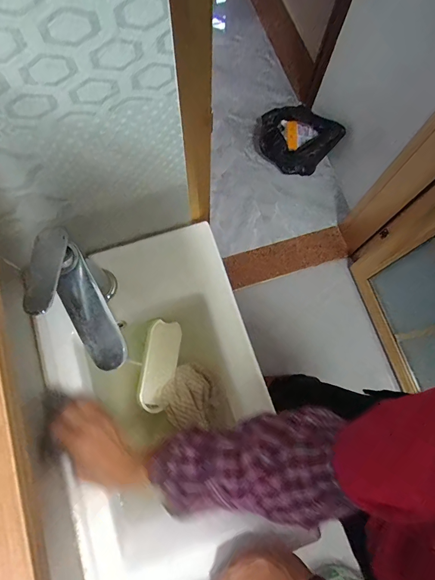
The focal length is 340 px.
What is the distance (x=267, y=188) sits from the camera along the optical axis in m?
1.380

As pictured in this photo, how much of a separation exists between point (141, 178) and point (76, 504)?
437 mm

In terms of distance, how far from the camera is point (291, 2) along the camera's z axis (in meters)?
1.486

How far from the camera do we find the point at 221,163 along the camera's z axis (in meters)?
1.341

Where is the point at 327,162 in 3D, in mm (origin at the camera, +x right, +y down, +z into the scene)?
(424, -492, 1312)

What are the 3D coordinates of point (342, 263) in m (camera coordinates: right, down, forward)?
(0.487, -0.105, 1.327)

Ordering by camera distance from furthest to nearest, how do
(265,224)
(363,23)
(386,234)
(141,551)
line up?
(265,224), (386,234), (363,23), (141,551)

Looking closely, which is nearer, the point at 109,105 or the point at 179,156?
the point at 109,105

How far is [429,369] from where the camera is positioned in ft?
3.493

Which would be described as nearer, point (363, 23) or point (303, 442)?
point (303, 442)

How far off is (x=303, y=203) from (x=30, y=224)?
3.682 feet

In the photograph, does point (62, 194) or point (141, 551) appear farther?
point (141, 551)

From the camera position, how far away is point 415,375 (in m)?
1.119

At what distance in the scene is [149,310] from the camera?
0.571 m

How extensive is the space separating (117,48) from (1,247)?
0.331 meters

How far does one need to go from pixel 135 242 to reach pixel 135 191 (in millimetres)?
127

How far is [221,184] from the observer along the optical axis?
1.342 meters

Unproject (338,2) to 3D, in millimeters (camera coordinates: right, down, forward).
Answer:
(401, -954, 1128)

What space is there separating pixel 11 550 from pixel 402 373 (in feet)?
4.075

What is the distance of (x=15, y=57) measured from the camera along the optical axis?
24.4 centimetres

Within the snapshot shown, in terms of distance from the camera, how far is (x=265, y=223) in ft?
4.399

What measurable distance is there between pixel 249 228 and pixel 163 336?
2.810 feet

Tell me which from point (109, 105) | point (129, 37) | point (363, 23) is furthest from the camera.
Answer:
point (363, 23)
